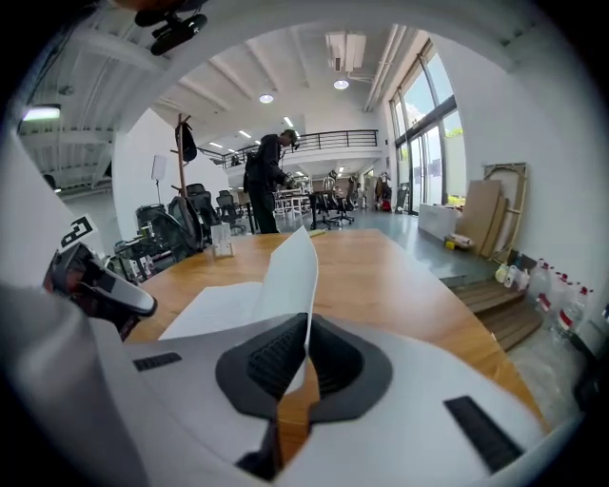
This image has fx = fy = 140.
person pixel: (266, 175)
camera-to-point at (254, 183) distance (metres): 1.37
